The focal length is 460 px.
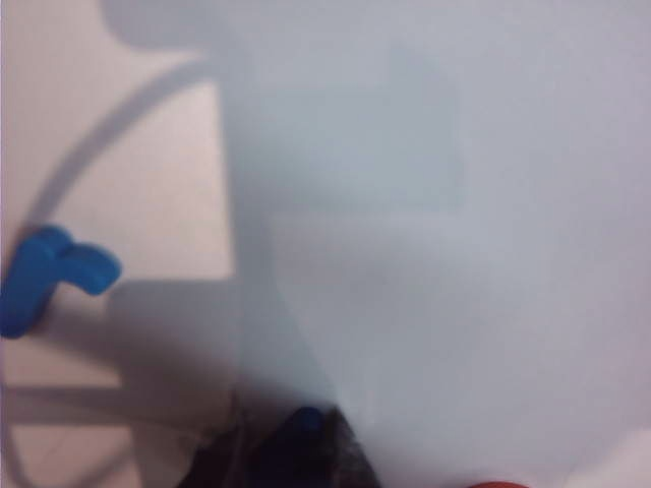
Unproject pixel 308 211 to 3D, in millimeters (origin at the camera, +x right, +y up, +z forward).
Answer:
(-4, 6, 85)

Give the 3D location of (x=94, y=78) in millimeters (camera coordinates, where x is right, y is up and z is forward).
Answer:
(-38, 27, 75)

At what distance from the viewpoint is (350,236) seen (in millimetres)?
87

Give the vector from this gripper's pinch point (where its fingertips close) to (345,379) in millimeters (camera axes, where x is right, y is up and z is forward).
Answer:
(12, 8, 4)

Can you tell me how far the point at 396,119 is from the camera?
0.079 m

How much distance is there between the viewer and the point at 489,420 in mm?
105

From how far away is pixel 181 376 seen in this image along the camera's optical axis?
0.323 ft

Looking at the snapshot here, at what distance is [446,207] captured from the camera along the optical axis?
0.085 m

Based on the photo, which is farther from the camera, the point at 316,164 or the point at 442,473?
the point at 442,473

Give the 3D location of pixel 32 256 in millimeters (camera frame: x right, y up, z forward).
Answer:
(-53, -2, 82)

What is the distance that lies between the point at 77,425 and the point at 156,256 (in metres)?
0.047

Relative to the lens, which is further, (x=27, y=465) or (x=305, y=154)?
(x=27, y=465)

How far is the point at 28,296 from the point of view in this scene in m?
0.085

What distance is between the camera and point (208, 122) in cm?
7.8

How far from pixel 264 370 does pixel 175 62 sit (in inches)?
2.43

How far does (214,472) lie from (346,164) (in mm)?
57

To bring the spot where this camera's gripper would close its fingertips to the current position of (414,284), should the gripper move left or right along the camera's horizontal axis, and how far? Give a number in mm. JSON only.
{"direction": "right", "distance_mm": 25}

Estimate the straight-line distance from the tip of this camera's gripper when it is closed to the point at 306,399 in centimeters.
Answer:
0.7

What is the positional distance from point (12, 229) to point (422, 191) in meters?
0.075

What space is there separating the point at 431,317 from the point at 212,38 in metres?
0.065

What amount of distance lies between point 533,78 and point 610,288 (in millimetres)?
45

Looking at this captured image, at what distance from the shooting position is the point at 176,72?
0.075 m

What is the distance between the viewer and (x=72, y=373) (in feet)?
0.320
